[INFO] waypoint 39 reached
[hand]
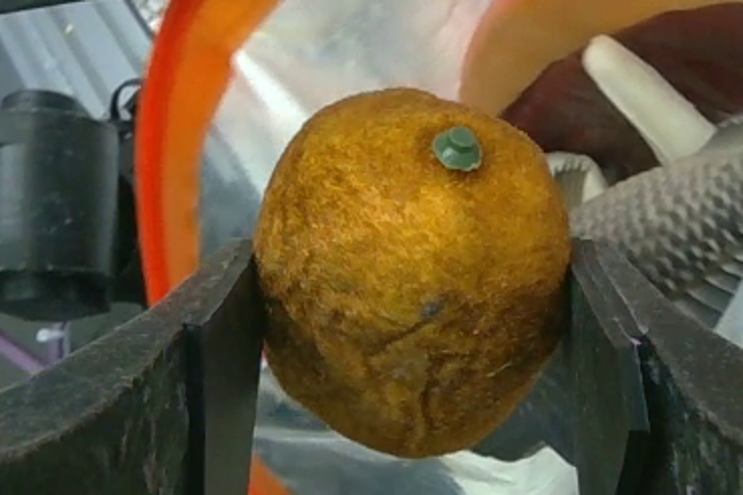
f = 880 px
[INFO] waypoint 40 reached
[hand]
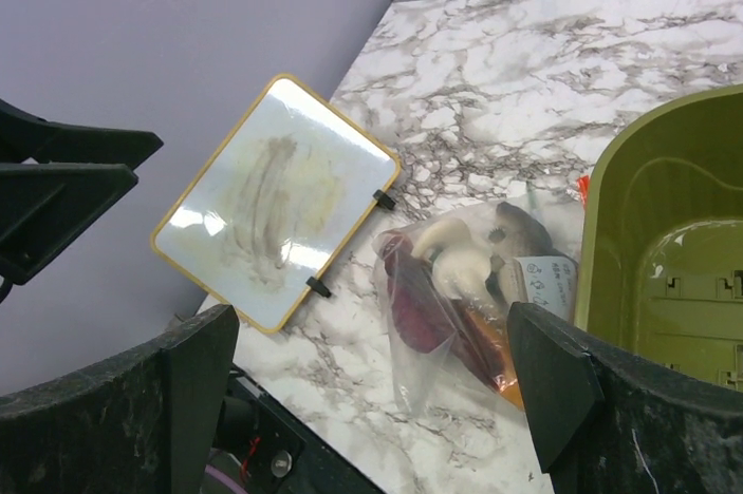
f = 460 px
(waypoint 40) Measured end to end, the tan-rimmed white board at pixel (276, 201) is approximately 30.1 cm.
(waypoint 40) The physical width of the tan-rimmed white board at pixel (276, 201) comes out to 21.1 cm.
